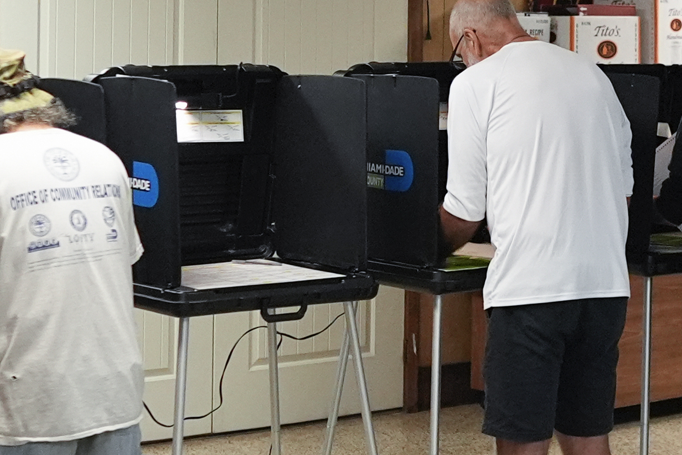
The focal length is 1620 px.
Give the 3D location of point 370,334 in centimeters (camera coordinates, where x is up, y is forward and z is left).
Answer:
(-44, 664, -12)

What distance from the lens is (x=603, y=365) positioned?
375 cm

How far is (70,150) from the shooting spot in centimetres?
295

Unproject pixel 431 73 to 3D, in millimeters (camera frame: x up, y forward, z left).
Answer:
(434, 4544, -254)

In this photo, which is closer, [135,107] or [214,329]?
[135,107]

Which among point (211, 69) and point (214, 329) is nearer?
point (211, 69)

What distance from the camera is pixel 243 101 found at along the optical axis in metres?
3.90

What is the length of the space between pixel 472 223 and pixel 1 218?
1.26m

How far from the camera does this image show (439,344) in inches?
150

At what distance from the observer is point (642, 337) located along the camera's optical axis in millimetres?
4385

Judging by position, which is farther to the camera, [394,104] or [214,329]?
[214,329]

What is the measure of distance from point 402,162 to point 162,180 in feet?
2.20

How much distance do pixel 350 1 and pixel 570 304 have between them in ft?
9.96

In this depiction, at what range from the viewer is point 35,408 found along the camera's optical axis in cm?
295

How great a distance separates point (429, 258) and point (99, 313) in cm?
108

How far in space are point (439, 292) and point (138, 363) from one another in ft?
3.07

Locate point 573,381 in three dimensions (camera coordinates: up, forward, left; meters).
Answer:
(-0.36, 3.78, -0.55)

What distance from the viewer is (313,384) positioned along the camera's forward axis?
21.4ft

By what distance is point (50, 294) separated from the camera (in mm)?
2930

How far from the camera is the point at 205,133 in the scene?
150 inches

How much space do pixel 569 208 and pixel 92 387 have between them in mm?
1203
